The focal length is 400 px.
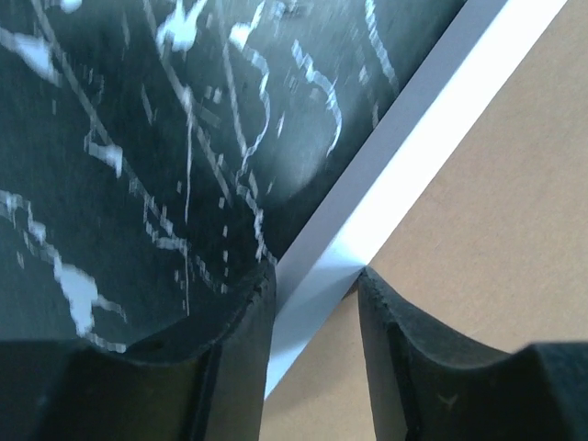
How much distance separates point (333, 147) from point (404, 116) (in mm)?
29

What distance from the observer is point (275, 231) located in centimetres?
15.7

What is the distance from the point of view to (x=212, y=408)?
68 millimetres

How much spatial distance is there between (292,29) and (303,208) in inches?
2.49

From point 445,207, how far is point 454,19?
2.71 inches

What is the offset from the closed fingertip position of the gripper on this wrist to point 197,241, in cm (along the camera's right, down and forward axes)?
(-4.4, -1.1, 0.2)

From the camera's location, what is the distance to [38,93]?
123mm

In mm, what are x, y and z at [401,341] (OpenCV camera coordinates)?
(21, 24, 78)

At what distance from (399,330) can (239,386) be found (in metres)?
0.04

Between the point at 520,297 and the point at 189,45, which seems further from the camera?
the point at 520,297

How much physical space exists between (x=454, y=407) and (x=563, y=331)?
194mm

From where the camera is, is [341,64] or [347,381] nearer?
[341,64]

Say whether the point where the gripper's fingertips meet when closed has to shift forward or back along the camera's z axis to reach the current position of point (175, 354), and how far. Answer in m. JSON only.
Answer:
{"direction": "back", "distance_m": 0.079}

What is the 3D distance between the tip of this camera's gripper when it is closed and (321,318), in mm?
18

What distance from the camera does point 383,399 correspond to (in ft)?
0.30

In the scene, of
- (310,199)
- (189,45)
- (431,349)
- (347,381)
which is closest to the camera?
(431,349)

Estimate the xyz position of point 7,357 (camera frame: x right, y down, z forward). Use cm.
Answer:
(-2.4, 1.2, 3.5)

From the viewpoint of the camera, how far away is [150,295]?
15.4 cm

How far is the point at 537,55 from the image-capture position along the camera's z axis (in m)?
0.14

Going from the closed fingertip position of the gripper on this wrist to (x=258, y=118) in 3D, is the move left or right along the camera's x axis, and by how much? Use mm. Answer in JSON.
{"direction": "left", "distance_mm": 20}

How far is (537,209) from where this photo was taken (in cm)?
16.8

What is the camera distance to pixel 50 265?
0.14 metres

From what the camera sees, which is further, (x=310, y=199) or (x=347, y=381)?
(x=347, y=381)

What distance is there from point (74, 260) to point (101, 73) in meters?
0.06

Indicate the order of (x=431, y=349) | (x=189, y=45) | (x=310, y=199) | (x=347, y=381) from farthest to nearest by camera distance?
1. (x=347, y=381)
2. (x=310, y=199)
3. (x=189, y=45)
4. (x=431, y=349)

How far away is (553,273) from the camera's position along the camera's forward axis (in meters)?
0.18

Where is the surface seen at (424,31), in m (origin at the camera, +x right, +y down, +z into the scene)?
(0.048, -0.069, 0.142)
